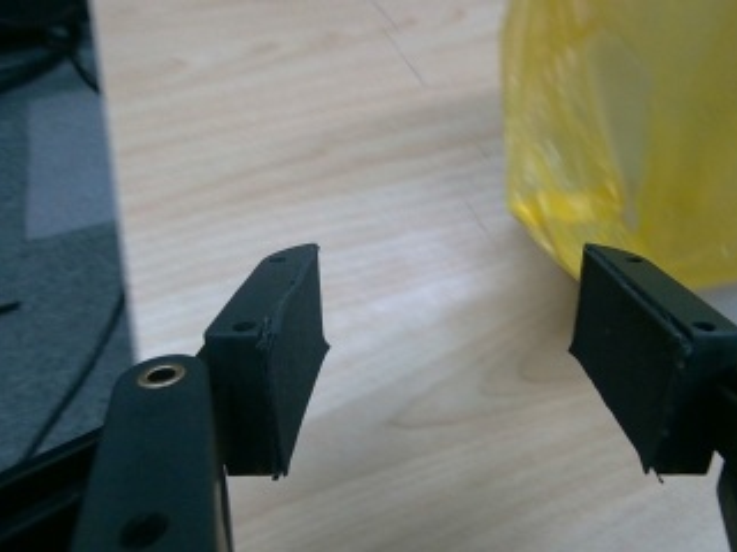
Who's farther from the camera here, the surface at (x=153, y=35) or the surface at (x=215, y=221)? Tell me briefly. The surface at (x=153, y=35) is the farther one.
Would the surface at (x=353, y=132) be farther from the viewpoint than the surface at (x=312, y=447)? Yes
Work out how far the surface at (x=277, y=320) is from the camera's viewpoint. Tell me briefly. Approximately 8.0 cm.
how far past the surface at (x=411, y=288) is the surface at (x=203, y=90), depth-wise
Tell me briefly. About 7.0 cm further away.
